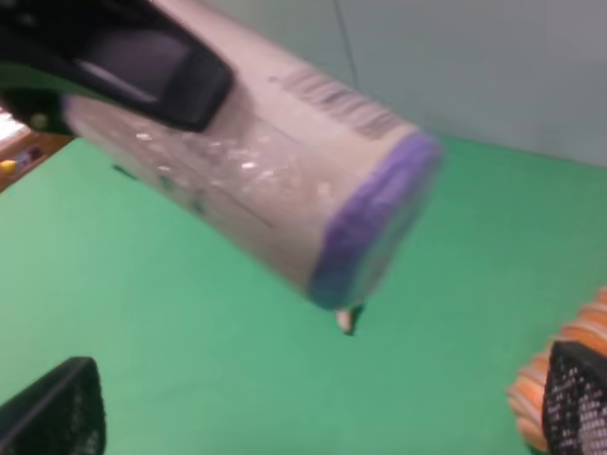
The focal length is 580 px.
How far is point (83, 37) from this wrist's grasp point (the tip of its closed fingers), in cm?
11.3

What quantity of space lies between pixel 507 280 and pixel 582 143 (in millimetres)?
148

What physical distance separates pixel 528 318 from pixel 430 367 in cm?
7.9

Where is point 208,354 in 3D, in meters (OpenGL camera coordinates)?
(-0.078, -0.100, -0.463)

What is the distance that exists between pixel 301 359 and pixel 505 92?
289mm

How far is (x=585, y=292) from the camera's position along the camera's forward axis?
1.375 ft

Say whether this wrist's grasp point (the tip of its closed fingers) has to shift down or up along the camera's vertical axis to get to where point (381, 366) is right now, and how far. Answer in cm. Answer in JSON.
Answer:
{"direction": "down", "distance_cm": 6.9}

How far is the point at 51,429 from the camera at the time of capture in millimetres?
103

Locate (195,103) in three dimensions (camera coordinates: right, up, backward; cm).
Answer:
(-2.9, 3.3, -15.1)

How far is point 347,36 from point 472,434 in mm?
381

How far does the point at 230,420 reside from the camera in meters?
0.416

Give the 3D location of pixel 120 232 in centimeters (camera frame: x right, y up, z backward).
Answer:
(-19.3, -0.4, -60.7)

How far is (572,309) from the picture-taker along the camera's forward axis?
0.412m

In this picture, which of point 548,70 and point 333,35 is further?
point 333,35

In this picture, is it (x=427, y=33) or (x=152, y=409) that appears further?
(x=427, y=33)

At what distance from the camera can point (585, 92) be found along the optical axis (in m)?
0.462

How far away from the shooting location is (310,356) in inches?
17.21

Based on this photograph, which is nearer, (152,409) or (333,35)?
(152,409)

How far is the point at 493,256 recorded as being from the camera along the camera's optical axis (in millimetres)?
463

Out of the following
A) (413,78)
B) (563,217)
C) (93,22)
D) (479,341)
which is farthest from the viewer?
(413,78)

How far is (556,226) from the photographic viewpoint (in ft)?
1.542

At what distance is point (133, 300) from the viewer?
1.740 feet

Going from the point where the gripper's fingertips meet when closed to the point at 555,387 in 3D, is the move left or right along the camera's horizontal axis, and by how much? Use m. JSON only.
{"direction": "right", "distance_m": 0.049}

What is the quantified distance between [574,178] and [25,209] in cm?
59.0

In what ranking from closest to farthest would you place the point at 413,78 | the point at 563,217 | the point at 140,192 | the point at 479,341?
the point at 479,341, the point at 563,217, the point at 413,78, the point at 140,192

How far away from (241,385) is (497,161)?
12.15 inches

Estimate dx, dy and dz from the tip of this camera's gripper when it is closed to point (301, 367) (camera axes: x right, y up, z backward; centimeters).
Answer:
(-0.6, -7.4, -31.2)
